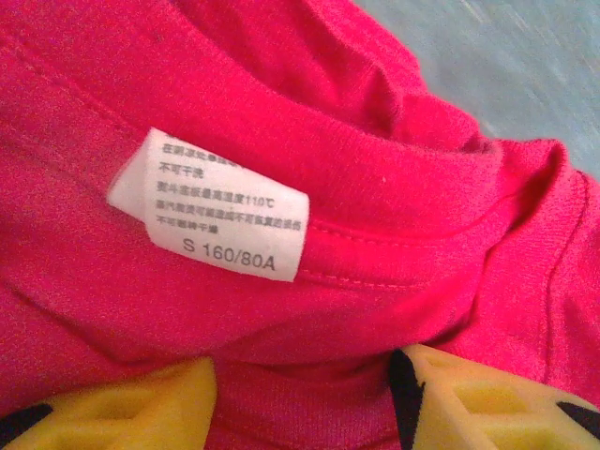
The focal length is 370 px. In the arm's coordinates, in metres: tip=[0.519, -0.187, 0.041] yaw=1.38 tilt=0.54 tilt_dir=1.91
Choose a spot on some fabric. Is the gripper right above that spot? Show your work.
Fabric: pixel (453, 238)
Where the gripper would land: (300, 362)
Gap right in the image ~ 0.030 m
Gap up in the image ~ 0.032 m
Image right, in the arm's axes = (cos(yaw), sin(yaw)) = (cos(1.38), sin(1.38)) = (0.190, 0.982)
Image up, in the arm's axes = (-sin(yaw), cos(yaw)) = (-0.982, 0.190)
Move = gap right * image right + gap up * image up = 0.030 * (0.190, 0.982) + 0.032 * (-0.982, 0.190) = (-0.026, 0.036) m
Target = tip + move = (0.519, -0.187) + (-0.026, 0.036) = (0.493, -0.151) m
Distance to move = sqrt((-0.026)**2 + 0.036**2) = 0.044 m
Lined up (within 0.02 m)? 0.044 >= 0.02, so no
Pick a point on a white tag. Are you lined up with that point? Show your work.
White tag: pixel (209, 210)
Where the gripper would land: (300, 362)
Gap right in the image ~ -0.023 m
Gap up in the image ~ 0.042 m
Image right, in the arm's axes = (cos(yaw), sin(yaw)) = (cos(1.38), sin(1.38)) = (0.190, 0.982)
Image up, in the arm's axes = (-sin(yaw), cos(yaw)) = (-0.982, 0.190)
Move = gap right * image right + gap up * image up = -0.023 * (0.190, 0.982) + 0.042 * (-0.982, 0.190) = (-0.046, -0.015) m
Target = tip + move = (0.519, -0.187) + (-0.046, -0.015) = (0.473, -0.202) m
Distance to move = sqrt((-0.046)**2 + (-0.015)**2) = 0.048 m
Lined up (within 0.02 m)? 0.048 >= 0.02, so no
